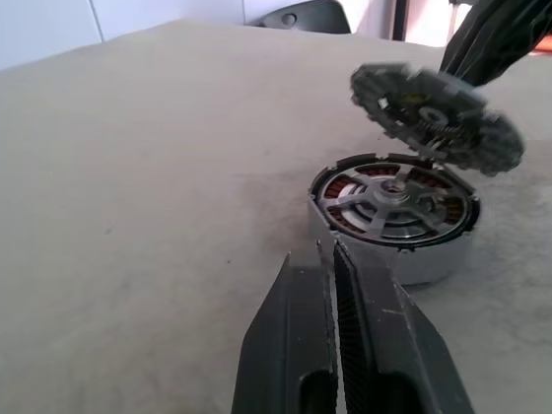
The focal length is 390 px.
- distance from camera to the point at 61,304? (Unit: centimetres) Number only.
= 19.8
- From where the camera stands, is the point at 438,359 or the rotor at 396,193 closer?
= point at 438,359
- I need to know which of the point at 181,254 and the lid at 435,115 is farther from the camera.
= point at 181,254
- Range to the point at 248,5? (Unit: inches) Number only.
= 38.1
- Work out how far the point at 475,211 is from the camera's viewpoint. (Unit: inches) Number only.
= 7.7
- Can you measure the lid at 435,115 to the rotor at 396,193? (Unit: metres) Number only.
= 0.044
